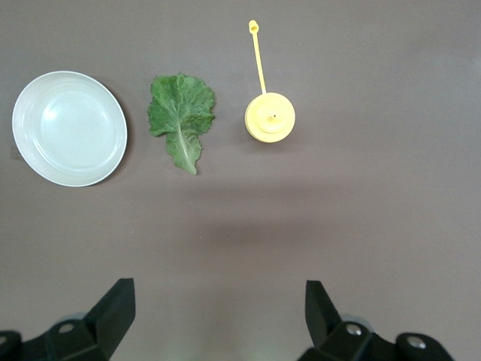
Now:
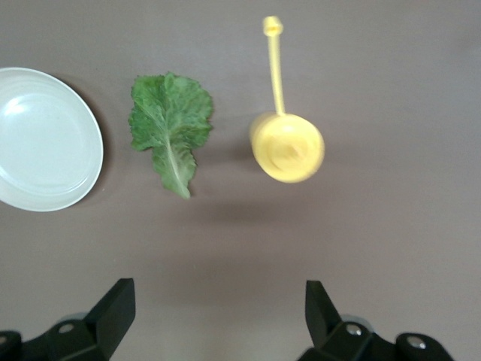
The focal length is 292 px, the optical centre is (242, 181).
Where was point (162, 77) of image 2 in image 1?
[175, 77]
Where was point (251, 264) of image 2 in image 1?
[249, 234]
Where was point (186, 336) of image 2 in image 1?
[192, 303]
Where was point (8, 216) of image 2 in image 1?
[46, 194]
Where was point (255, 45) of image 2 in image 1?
[248, 51]
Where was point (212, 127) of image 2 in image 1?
[214, 116]
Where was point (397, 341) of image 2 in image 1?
on the gripper
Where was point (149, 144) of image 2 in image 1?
[163, 130]
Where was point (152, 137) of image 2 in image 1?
[166, 124]
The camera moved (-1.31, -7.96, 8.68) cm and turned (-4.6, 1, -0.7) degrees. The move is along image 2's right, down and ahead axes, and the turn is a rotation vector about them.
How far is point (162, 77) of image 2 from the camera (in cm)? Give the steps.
Same point in image 1: (175, 77)
Lens distortion: small
Corrected for the turn = (175, 77) rotated by (4.6, -1, 0.7) degrees = (169, 48)
Shift in y = 48 - 77 = -29 px
Pixels from centre = 48 - 181 = -133 px
Depth = (focal length * move down - pixels from centre * move ahead) / shift = (292 * (-7.96) - (-133) * 8.68) / (-29) = (-2324.32 - (-1154.44)) / (-29) = -1169.88 / (-29) = 40.3 cm
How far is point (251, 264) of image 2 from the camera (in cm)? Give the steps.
Same point in image 1: (249, 234)
Lens distortion: small
Corrected for the turn = (249, 234) rotated by (4.6, -1, 0.7) degrees = (243, 210)
Shift in y = 210 - 264 = -54 px
Pixels from centre = 210 - 181 = 29 px
Depth = (focal length * move down - pixels from centre * move ahead) / shift = (292 * (-7.96) - 29 * 8.68) / (-54) = (-2324.32 - 251.72) / (-54) = -2576.04 / (-54) = 47.7 cm
